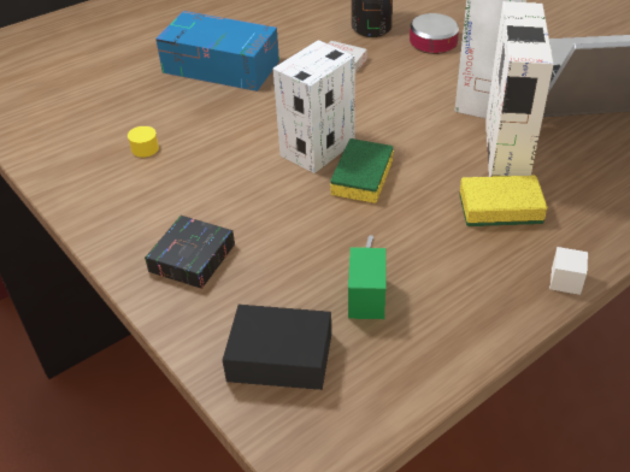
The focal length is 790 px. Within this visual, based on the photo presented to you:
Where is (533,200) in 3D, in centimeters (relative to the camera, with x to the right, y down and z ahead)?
(28.8, -4.7, 101.7)

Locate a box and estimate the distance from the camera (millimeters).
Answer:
[190, 251], 976 millimeters

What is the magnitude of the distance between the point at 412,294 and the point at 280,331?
18.0cm

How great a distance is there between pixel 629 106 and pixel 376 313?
582 millimetres

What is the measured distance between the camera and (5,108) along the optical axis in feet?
4.093

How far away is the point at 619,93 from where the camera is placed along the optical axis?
114.3 centimetres

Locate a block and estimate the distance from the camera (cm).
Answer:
[569, 270], 91.5 cm

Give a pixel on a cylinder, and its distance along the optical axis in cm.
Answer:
(143,141), 113.7 cm

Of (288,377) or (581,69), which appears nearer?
(288,377)

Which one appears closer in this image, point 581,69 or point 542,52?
point 542,52

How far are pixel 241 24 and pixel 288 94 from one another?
0.296 m

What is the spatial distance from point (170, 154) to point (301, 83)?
0.244 metres

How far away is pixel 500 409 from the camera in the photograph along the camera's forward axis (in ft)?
6.052

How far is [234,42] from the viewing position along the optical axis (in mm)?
1253

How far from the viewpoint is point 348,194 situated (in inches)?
42.10

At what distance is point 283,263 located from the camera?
99.3 centimetres

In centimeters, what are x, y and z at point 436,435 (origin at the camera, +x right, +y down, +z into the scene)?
(12.9, 21.2, 82.8)

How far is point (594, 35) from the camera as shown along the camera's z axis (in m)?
1.375

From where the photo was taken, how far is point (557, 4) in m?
1.460
